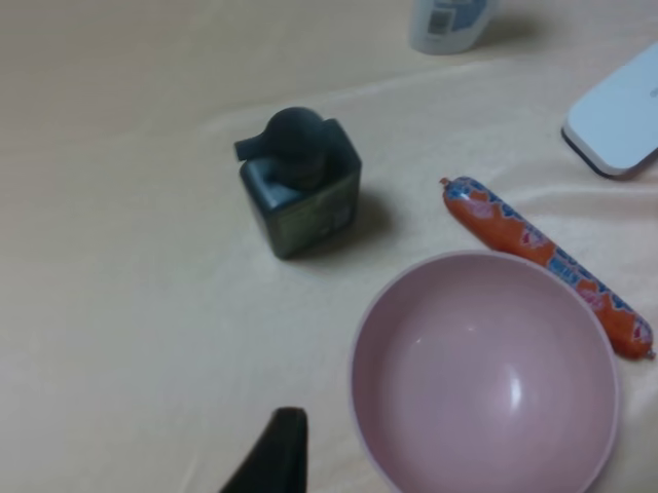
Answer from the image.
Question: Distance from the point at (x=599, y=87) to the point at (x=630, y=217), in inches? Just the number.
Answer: 3.6

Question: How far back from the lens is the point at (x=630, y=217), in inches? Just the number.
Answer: 16.8

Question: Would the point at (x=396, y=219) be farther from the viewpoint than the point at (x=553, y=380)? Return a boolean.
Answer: True

